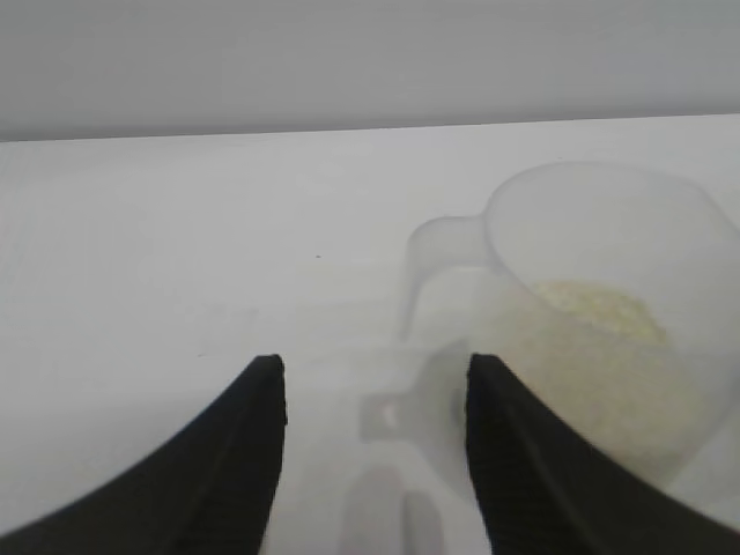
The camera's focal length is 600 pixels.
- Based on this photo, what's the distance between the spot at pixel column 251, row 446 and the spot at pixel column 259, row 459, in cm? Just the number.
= 0.7
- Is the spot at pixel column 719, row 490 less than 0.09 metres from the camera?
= no
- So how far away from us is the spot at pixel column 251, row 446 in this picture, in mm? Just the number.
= 94
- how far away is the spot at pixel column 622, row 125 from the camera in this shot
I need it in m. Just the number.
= 0.379
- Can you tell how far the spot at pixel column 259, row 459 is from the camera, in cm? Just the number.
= 9.9
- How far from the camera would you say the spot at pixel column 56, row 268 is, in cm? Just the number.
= 24.1
